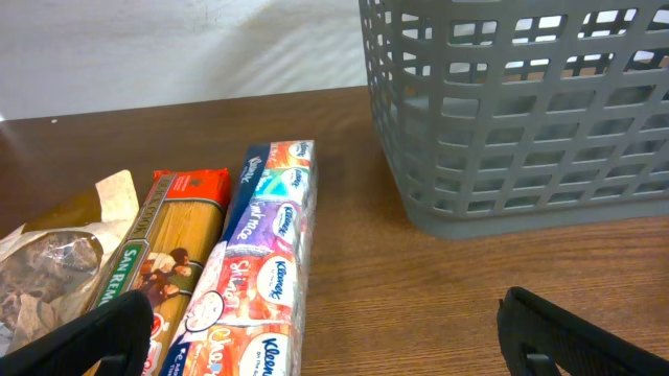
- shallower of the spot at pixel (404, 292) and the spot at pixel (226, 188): the spot at pixel (404, 292)
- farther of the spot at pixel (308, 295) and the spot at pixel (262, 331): the spot at pixel (308, 295)
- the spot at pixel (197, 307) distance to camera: 21 cm
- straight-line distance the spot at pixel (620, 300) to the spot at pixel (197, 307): 30 cm
